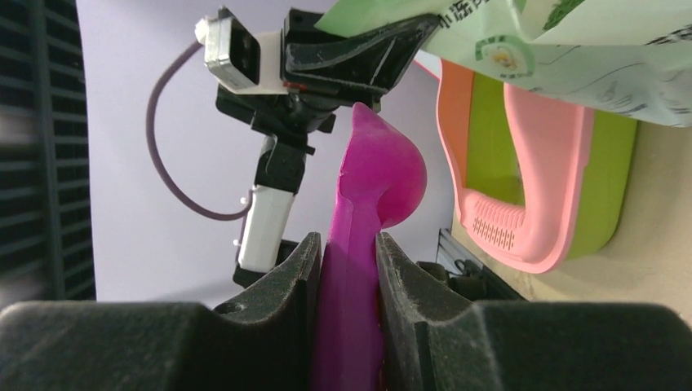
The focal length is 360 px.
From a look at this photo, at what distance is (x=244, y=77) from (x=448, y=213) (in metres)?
0.761

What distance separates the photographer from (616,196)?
368 millimetres

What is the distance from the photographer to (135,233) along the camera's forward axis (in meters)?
0.912

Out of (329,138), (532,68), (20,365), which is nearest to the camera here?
(20,365)

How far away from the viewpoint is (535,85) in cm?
27.1

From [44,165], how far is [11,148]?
0.199 metres

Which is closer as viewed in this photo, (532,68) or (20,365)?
(20,365)

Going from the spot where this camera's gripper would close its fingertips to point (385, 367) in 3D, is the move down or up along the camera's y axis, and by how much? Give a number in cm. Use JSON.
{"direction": "down", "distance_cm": 3.0}

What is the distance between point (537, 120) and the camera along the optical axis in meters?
0.342

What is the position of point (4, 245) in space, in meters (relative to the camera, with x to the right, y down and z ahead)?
(-1.936, 0.246, 1.949)

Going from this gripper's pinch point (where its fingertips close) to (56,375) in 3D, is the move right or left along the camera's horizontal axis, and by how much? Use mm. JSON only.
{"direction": "left", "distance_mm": 24}

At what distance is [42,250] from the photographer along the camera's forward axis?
2173 millimetres

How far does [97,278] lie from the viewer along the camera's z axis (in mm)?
929

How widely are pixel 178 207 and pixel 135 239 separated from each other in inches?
5.74

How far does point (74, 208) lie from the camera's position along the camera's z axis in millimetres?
2401

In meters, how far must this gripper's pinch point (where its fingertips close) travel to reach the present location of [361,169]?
0.042

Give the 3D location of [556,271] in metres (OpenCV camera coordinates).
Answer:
(0.280, 0.097, 0.484)

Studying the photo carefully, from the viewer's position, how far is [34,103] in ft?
6.743

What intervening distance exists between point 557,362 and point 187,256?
1017 millimetres

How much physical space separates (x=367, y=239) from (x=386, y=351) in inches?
2.02

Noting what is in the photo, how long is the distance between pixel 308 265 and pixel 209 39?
0.239m

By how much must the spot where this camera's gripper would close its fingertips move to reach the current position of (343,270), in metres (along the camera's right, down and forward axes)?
(-0.001, 0.009, -0.029)

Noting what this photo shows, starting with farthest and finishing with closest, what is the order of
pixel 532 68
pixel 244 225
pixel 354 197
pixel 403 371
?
pixel 244 225, pixel 532 68, pixel 354 197, pixel 403 371

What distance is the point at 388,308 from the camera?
88mm

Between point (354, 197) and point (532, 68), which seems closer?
point (354, 197)

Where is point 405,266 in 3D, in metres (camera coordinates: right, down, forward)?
(0.015, 0.019, 0.101)

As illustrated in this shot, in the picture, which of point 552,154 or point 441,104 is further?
point 441,104
